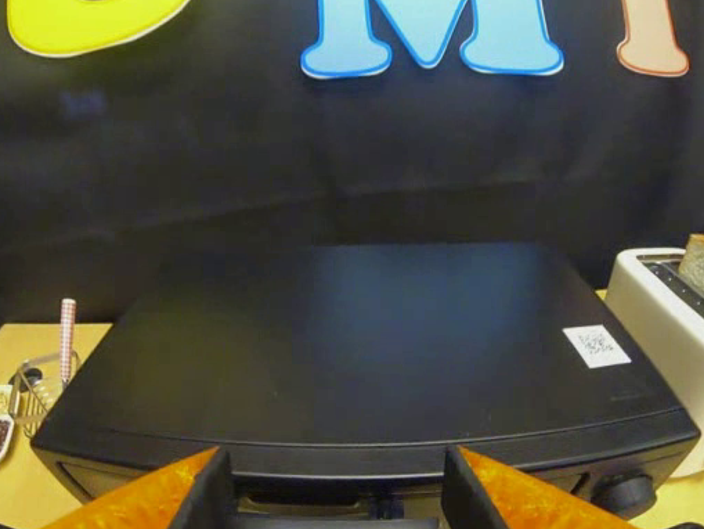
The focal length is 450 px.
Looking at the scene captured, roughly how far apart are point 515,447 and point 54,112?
584 millimetres

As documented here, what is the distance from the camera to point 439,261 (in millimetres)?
329

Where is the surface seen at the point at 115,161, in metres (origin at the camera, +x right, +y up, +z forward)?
(-0.286, 0.145, 0.473)

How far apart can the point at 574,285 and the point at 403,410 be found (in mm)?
172

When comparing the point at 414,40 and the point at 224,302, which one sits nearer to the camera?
the point at 224,302

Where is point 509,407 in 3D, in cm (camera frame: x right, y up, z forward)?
(7.1, -7.3, 18.1)

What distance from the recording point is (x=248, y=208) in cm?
53.7

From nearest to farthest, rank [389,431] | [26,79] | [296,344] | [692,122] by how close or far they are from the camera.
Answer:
[389,431]
[296,344]
[26,79]
[692,122]

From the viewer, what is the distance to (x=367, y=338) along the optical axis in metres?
0.24

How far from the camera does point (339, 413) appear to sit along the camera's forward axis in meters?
0.19

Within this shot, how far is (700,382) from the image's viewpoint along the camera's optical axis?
0.823 ft

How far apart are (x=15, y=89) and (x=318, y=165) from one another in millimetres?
419

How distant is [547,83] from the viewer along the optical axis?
0.52 meters

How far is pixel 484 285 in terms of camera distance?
11.36 inches

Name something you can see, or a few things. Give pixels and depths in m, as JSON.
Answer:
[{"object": "toaster oven", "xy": [364, 355], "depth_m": 0.226}]

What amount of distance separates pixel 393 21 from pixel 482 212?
0.31m

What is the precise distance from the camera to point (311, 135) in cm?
51.4

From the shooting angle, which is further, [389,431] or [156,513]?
[389,431]
